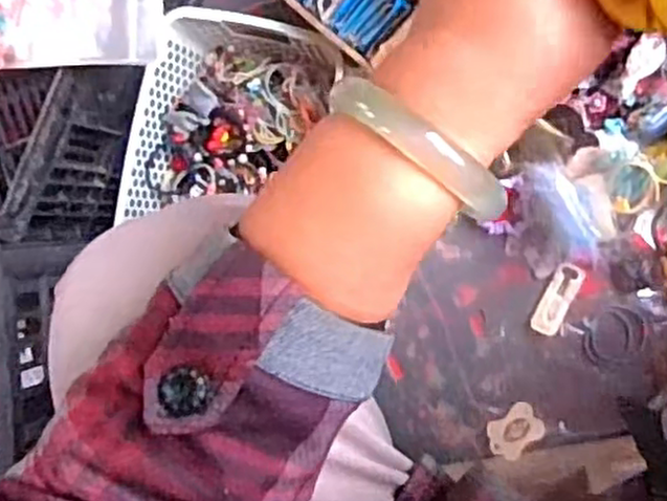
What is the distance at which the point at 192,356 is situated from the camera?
10.48 inches

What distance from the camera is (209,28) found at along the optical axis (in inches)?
31.36

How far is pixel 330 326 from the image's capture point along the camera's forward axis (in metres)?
0.269

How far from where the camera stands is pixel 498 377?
2.578 ft

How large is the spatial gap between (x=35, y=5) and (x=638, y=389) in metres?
0.671

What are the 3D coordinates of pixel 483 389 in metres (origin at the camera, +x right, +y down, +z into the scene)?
(0.159, 0.147, 0.790)

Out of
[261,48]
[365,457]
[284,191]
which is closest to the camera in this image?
[284,191]

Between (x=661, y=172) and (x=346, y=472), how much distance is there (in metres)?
0.473

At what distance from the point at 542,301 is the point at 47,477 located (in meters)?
0.582

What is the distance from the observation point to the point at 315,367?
273 mm

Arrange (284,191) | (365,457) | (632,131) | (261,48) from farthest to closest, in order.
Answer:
(261,48), (632,131), (365,457), (284,191)

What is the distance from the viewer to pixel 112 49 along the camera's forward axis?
0.658m

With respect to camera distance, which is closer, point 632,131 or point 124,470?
point 124,470

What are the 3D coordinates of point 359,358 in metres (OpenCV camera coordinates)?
(0.010, 0.041, 0.283)

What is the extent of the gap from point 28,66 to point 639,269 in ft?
1.959

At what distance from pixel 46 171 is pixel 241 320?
1.643ft

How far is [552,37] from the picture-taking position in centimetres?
24.3

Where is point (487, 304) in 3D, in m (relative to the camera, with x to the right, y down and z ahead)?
(0.162, 0.057, 0.784)

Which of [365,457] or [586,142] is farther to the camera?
[586,142]

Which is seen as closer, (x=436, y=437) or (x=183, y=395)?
(x=183, y=395)

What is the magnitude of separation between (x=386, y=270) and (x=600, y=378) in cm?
56.5

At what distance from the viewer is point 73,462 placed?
0.279 meters

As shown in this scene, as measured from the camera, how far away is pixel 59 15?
2.228 ft
